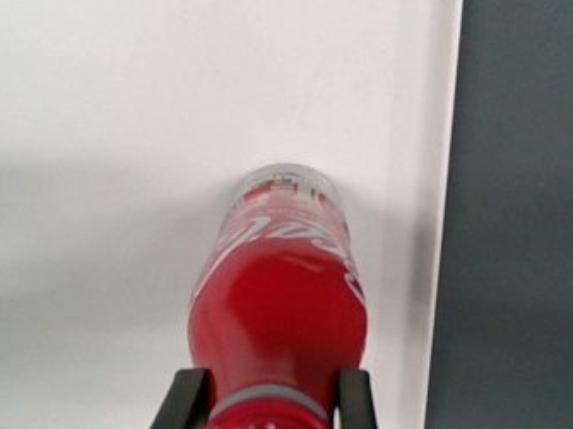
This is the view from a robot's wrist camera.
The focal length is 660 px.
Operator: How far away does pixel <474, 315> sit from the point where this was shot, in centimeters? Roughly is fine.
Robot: around 31 cm
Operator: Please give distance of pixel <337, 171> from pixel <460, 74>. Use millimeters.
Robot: around 67 mm
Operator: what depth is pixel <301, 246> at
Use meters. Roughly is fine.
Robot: around 0.19 m
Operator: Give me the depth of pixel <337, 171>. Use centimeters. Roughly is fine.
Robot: around 29 cm
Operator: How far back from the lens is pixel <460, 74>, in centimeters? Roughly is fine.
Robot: around 28 cm
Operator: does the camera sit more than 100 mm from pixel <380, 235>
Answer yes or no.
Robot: yes
